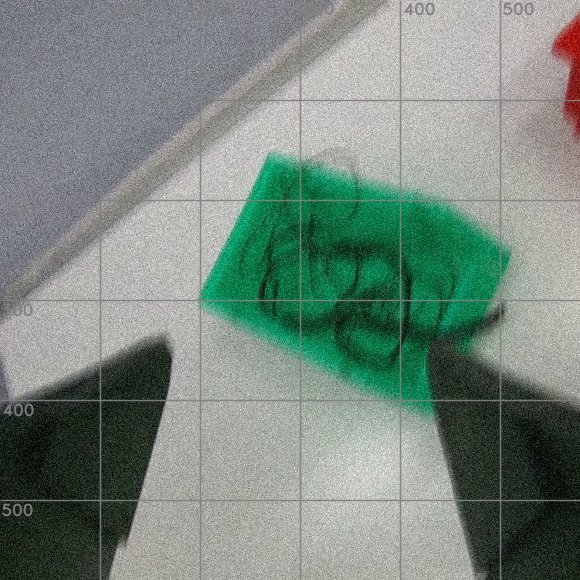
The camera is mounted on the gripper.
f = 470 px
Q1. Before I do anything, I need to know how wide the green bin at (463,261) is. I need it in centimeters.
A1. 11.9 cm

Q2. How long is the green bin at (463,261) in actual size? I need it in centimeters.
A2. 17.3 cm

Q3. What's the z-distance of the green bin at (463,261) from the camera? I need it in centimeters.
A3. 33.2 cm

